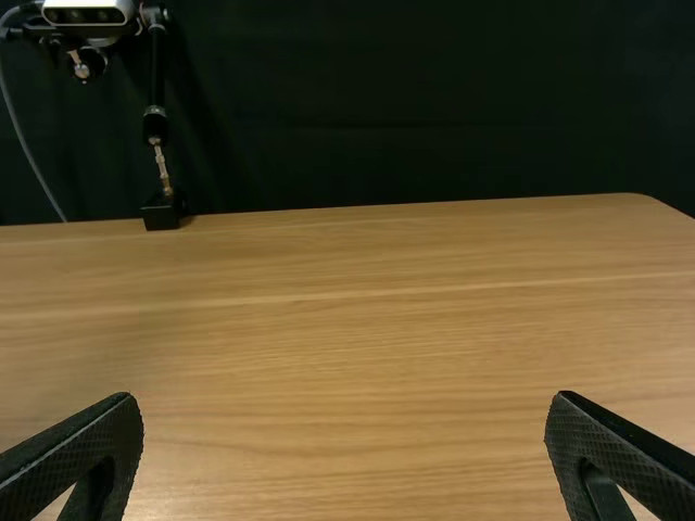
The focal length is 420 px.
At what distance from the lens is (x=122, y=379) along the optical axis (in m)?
0.333

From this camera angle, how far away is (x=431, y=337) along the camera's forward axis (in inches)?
14.36

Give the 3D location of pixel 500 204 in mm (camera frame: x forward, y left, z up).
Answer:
(617, -234, 85)

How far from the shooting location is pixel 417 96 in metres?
0.662

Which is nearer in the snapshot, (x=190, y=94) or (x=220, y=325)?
(x=220, y=325)

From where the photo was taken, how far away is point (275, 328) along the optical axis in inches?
15.08

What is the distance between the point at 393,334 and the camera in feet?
1.212

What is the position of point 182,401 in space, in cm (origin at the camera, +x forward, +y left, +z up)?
(31.1, 11.7, -10.3)

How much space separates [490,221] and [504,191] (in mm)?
204

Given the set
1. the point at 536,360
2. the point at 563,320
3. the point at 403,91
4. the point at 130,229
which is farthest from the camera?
the point at 403,91

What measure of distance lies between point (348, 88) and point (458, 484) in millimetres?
578

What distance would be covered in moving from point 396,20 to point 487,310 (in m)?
0.460

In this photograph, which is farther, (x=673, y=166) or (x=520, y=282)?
(x=673, y=166)

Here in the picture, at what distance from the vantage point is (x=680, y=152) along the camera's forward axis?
27.67 inches

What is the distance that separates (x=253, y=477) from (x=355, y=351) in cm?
13.0

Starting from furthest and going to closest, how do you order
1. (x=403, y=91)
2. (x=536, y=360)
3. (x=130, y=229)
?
(x=403, y=91), (x=130, y=229), (x=536, y=360)

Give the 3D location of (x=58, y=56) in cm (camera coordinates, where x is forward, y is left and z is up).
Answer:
(47.2, 32.0, 23.3)

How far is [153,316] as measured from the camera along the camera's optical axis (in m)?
0.406

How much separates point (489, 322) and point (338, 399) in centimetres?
16.0

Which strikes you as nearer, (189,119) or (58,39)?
(58,39)

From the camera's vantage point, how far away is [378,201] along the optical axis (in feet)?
2.443

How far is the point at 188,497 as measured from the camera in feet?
0.806

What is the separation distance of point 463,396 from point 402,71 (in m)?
0.519
